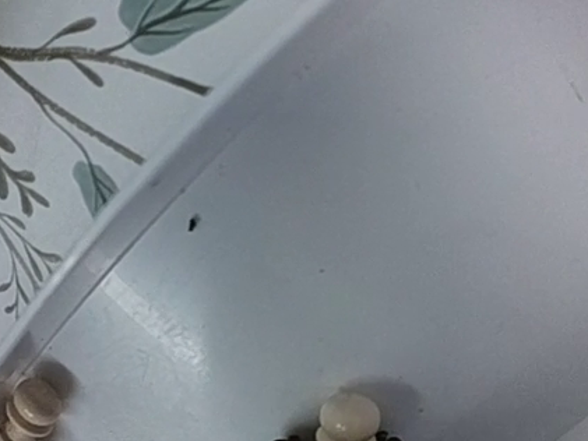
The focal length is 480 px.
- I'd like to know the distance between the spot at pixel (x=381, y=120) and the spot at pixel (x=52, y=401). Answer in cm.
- approximately 9 centimetres
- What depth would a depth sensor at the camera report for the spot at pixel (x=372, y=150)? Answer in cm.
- approximately 8 centimetres
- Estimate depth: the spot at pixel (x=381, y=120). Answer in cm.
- approximately 8 centimetres
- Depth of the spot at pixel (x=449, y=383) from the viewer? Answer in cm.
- approximately 9 centimetres
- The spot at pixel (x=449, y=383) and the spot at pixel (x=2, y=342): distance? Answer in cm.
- approximately 10 centimetres
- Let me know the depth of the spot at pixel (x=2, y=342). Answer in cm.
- approximately 10 centimetres
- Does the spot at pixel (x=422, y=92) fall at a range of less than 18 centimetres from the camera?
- yes
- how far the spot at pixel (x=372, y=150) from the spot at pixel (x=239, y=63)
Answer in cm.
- approximately 3 centimetres
